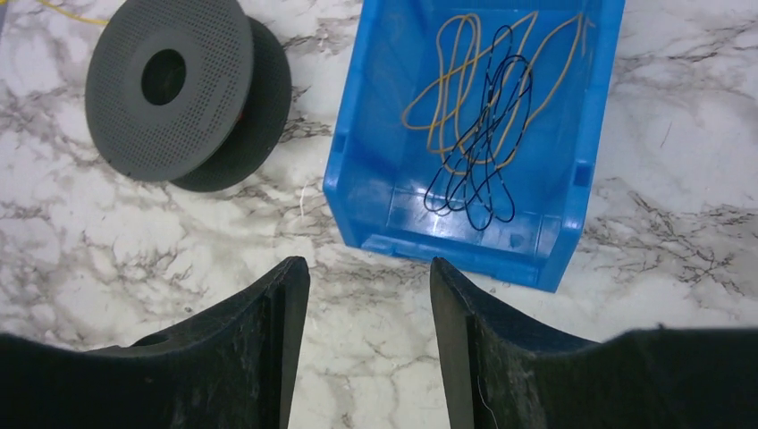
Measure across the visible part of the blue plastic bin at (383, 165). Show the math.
Physical span: about 15.0 cm
Edge pixels: (344, 91), (597, 148)
Span in the image = sqrt((597 - 344)^2 + (148 - 91)^2) = 259 px
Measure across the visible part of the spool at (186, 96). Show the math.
Physical span: about 20.6 cm
Edge pixels: (85, 96), (290, 96)
Span in the image = 290 - 85 = 205 px
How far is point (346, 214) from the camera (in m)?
0.262
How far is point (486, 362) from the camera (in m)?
0.068
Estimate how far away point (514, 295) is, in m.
0.311
